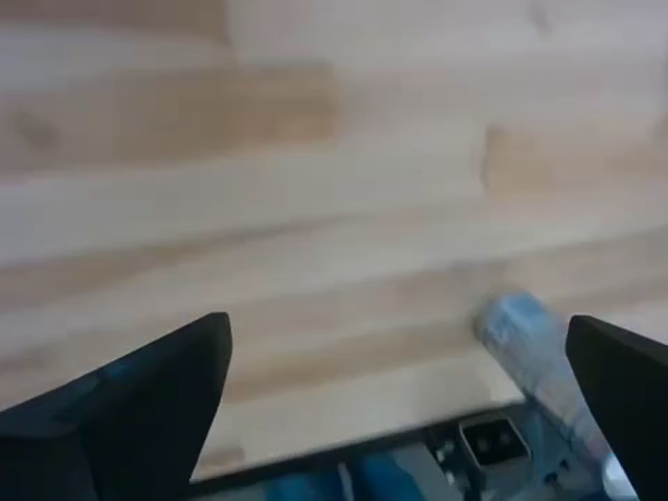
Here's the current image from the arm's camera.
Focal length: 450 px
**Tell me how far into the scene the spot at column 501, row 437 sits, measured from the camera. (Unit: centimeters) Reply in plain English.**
Depth: 34.1 centimetres.

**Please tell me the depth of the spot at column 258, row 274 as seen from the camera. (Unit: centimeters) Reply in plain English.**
Roughly 28.4 centimetres.

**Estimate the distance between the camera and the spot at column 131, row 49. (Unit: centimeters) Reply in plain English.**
About 22.4 centimetres from the camera.

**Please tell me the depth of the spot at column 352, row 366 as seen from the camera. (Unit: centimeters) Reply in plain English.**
It's about 32.7 centimetres away.

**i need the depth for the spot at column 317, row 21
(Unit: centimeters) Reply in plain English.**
It's 23.3 centimetres away.

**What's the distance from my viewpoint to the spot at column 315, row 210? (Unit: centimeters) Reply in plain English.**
It's roughly 27.4 centimetres from the lens.

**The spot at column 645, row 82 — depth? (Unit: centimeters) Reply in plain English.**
About 27.9 centimetres from the camera.

